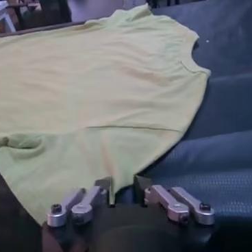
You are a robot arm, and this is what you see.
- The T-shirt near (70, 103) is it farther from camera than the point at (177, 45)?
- No
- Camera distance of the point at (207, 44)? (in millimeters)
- I'd say 426mm.
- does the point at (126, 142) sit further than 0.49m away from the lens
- No
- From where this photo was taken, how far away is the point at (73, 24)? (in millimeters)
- Depth: 648mm.
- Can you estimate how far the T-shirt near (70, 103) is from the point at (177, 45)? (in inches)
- About 9.2in, straight-line.
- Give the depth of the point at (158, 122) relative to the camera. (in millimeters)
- Around 294mm.
